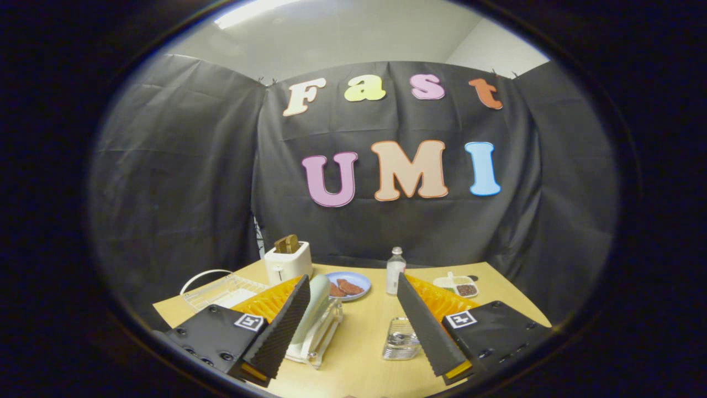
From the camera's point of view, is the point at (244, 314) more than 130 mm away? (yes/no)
No
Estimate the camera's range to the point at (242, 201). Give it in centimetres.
85.9 cm
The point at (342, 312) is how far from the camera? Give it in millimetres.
440 mm
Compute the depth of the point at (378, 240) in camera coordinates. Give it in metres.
0.897 m
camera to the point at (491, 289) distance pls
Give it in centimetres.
44.5 cm
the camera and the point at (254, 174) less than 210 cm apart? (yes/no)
Yes
